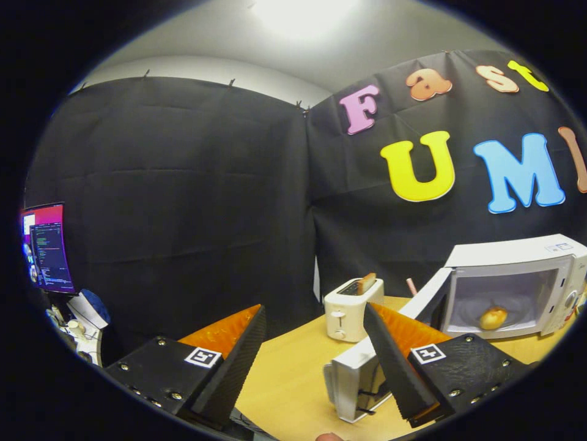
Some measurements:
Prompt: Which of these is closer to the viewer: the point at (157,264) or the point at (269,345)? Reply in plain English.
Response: The point at (269,345) sits closer.

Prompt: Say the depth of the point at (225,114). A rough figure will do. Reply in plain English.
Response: 85 cm, roughly.

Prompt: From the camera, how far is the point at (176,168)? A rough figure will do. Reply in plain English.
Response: 69 cm from the camera.

